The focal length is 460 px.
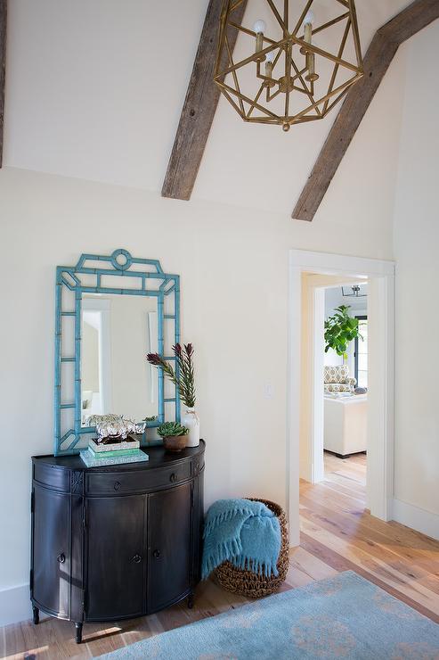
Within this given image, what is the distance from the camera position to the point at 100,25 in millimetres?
2209

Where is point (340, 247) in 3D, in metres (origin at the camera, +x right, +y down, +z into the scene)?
(0.96, -0.65, 3.65)

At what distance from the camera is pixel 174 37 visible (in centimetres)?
234

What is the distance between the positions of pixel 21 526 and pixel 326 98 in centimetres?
252

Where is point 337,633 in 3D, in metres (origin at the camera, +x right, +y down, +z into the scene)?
(0.62, 1.58, 2.39)

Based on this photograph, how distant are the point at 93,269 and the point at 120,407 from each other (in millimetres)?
822

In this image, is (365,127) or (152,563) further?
(365,127)

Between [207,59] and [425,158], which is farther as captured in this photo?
[425,158]

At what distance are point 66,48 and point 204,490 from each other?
2631 mm

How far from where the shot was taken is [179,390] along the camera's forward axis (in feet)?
9.46

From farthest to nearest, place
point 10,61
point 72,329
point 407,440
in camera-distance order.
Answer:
point 407,440 → point 72,329 → point 10,61

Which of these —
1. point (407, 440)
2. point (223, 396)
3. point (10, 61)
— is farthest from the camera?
point (407, 440)

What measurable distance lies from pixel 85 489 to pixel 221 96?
2238 millimetres

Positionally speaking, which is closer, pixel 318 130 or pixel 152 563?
pixel 152 563

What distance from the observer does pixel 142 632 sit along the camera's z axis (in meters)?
2.41

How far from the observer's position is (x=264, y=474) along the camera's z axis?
3.28 m

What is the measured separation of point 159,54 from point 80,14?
41 cm

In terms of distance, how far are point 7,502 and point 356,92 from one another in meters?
3.17

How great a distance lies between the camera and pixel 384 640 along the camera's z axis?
2.35 metres

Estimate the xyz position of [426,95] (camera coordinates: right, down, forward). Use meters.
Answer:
(1.42, -1.60, 3.15)

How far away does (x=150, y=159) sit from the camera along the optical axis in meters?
2.77

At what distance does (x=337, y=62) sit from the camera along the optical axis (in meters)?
1.46

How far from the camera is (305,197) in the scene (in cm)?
329
